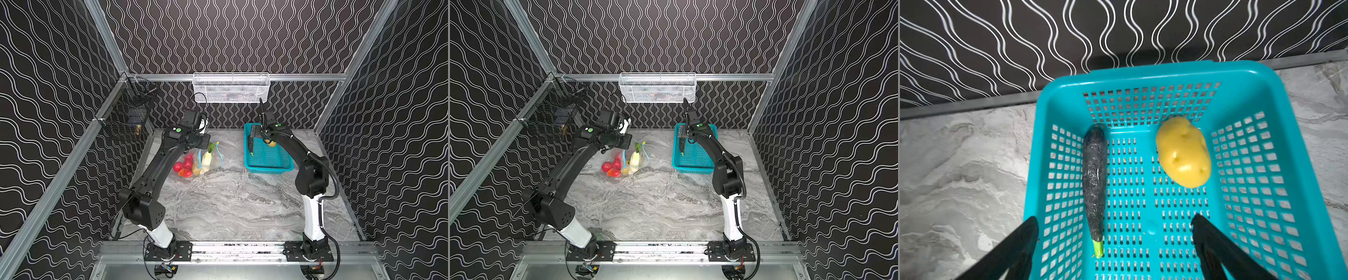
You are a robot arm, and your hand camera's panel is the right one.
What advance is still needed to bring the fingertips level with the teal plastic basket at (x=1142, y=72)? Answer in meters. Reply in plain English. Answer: Counting only the direction the gripper points, the teal plastic basket at (x=1142, y=72) is ahead of the jaw tips by 0.128 m.
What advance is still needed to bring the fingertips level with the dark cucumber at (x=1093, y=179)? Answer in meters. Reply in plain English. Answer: Counting only the direction the gripper points, the dark cucumber at (x=1093, y=179) is ahead of the jaw tips by 0.111 m.
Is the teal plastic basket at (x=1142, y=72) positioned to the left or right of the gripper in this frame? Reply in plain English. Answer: For alignment with the teal plastic basket at (x=1142, y=72), the direction of travel is right.
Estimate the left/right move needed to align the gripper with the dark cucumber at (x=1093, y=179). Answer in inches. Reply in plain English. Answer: The arm's lateral step to align the jaws with the dark cucumber at (x=1093, y=179) is 1.2 in left.
